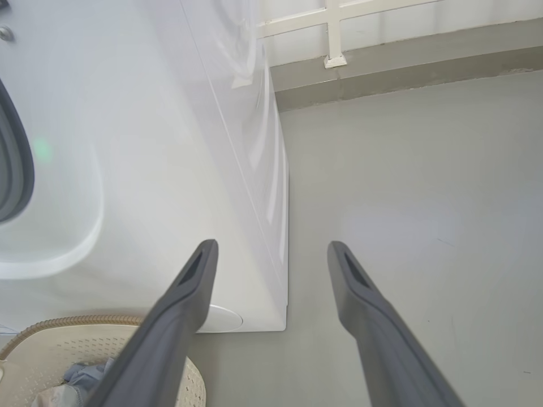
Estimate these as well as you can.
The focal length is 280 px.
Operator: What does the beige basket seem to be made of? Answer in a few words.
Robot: Plastic
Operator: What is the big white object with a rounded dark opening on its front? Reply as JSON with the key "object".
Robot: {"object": "washing machine"}
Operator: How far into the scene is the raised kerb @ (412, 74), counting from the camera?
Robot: 78.6 cm
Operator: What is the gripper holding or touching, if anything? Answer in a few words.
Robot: Nothing, it's empty
